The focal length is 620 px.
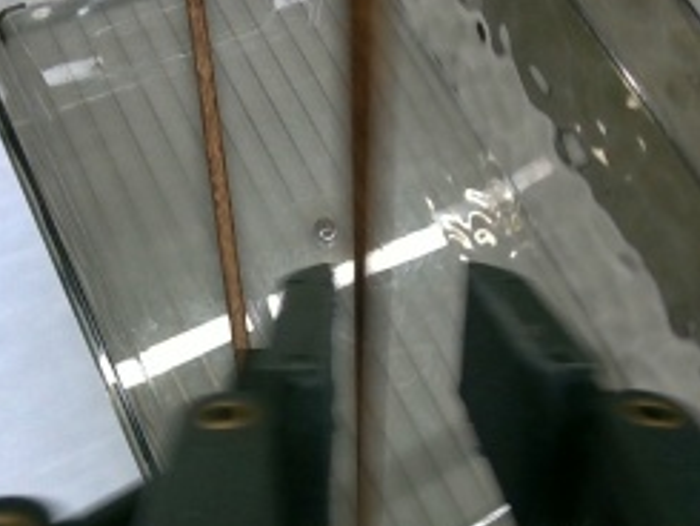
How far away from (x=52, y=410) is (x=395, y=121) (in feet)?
0.513

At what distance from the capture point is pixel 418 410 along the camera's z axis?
0.677ft

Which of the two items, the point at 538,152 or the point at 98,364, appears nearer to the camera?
the point at 98,364

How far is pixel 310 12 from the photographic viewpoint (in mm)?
251

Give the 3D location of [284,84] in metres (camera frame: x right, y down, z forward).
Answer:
(-0.025, -0.068, 0.239)

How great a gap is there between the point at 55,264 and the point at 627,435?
18.6cm

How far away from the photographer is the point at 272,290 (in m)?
0.212

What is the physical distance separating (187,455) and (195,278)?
0.150 metres

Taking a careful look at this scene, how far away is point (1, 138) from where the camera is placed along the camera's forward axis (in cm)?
21.0

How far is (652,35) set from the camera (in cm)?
19.5

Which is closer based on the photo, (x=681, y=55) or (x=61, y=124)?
(x=681, y=55)

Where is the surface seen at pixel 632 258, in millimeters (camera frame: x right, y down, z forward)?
(88, -1, 194)

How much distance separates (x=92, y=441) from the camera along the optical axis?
0.188m

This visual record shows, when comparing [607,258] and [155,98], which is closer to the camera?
[607,258]

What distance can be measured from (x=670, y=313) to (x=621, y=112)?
6.3cm

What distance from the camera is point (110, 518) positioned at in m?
0.066

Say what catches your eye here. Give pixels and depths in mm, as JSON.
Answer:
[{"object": "thin brown wooden chopstick", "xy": [358, 215], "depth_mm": 225}]

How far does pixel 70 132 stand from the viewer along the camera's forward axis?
0.716 ft
